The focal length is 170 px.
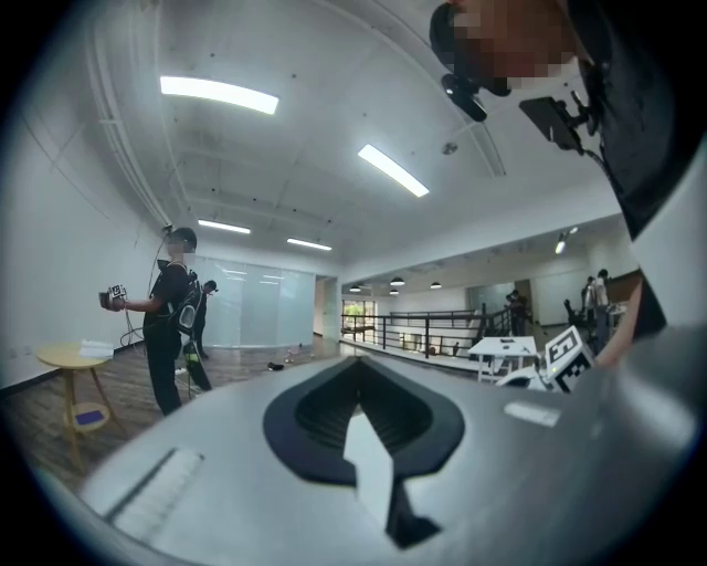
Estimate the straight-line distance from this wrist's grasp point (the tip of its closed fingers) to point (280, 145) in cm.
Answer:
310.9

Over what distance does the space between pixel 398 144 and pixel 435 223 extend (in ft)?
5.53

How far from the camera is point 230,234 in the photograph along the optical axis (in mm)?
3790

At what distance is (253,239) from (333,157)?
10.267 feet

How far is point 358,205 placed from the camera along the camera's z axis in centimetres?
371.0

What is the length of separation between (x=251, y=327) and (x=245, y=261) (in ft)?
5.70

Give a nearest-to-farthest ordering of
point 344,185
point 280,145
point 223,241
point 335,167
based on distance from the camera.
1. point 280,145
2. point 335,167
3. point 344,185
4. point 223,241

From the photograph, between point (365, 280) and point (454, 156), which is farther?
point (365, 280)

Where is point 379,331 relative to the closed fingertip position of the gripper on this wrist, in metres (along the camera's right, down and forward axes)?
(0.657, 1.344, 4.182)

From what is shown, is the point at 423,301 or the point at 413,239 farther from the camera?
the point at 423,301

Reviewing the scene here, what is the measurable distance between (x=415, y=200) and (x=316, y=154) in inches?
91.31

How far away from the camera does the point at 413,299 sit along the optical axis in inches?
187.35

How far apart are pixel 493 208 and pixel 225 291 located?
230.69 inches

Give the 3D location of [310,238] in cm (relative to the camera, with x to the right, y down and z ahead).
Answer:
(-135.1, -125.7, 504.3)

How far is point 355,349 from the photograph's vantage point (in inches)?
164.17

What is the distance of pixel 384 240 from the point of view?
4.23 meters

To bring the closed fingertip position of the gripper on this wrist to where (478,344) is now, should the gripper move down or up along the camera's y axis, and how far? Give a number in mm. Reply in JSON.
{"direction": "down", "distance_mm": 645}

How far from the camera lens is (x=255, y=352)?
3.36 meters

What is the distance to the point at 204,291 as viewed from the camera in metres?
2.53

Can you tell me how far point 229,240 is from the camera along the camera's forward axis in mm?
3765

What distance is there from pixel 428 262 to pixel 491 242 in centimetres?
123.0

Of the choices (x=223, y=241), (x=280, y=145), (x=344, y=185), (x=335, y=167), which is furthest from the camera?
(x=223, y=241)

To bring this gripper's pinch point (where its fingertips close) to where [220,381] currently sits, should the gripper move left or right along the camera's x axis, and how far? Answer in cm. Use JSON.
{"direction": "left", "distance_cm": 184.2}

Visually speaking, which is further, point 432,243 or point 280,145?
point 432,243

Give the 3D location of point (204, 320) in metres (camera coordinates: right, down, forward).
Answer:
(-2.828, 0.789, 2.503)

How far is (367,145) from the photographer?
1.40m

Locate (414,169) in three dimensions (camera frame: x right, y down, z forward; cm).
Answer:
(106.3, -191.9, 255.3)
